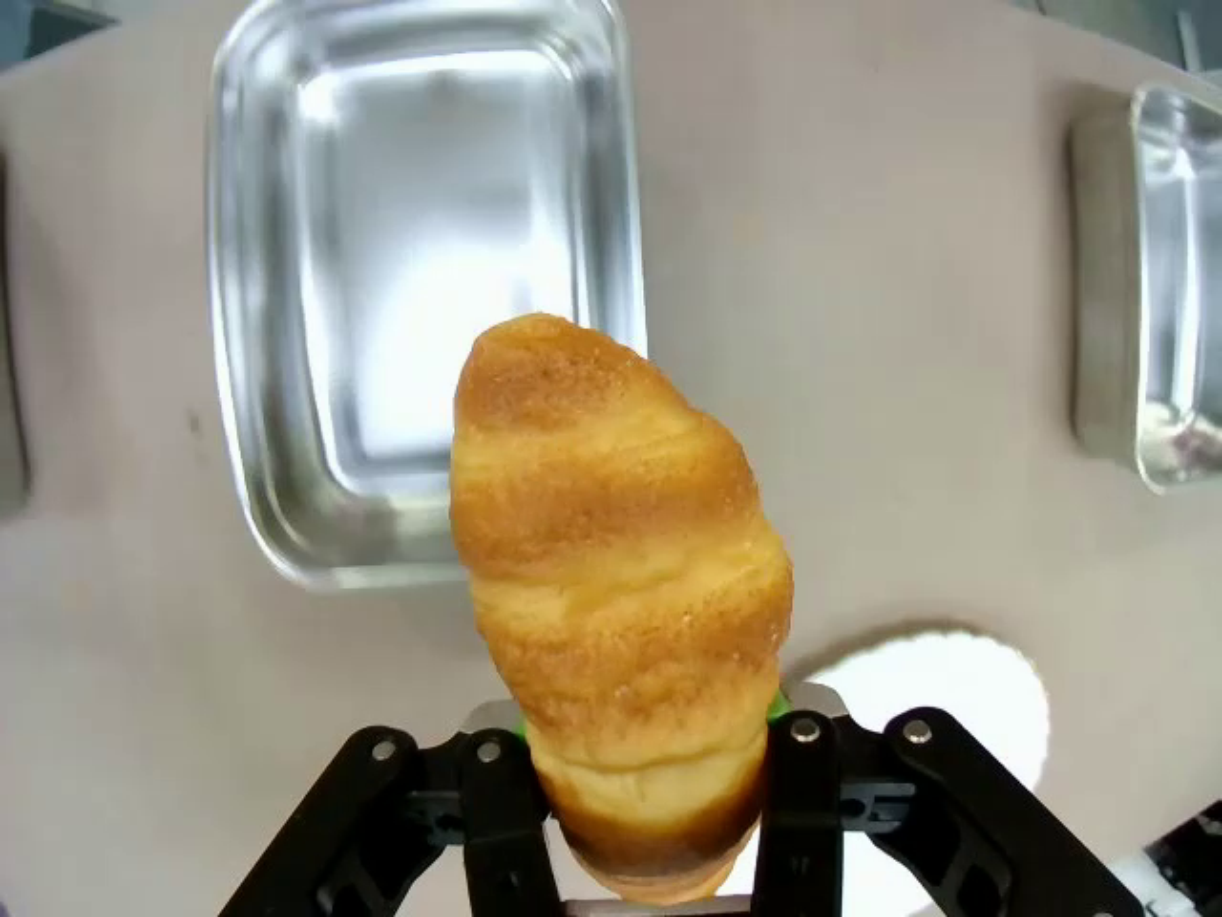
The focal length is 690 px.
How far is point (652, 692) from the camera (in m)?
0.09
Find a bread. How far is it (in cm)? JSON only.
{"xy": [621, 553], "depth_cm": 9.3}
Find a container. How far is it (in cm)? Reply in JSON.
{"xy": [422, 170], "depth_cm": 22.3}
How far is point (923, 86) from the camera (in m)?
0.24
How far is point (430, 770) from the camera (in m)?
0.10
